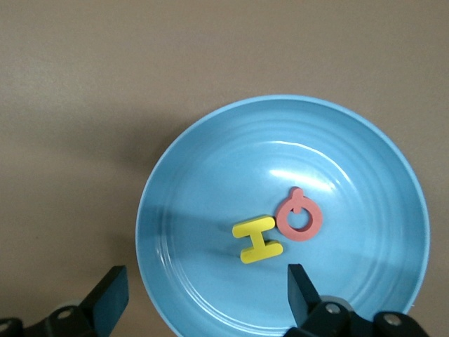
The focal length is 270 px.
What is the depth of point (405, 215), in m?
0.19
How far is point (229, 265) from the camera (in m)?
0.21
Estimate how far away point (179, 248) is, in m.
0.20
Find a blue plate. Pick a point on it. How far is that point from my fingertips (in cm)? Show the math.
Where the fingertips would meet: at (208, 268), depth ≈ 16.4 cm
Blue plate: at (365, 168), depth ≈ 19.2 cm
Forward = object depth − fingertip depth = 19.2 − 16.4 = 2.8 cm
Right of the fingertips ≈ 11.0 cm
Down from the fingertips ≈ -6.0 cm
Straight-line distance = √(forward² + right² + down²) = √(2.8² + 11.0² + (-6.0)²) = 12.8 cm
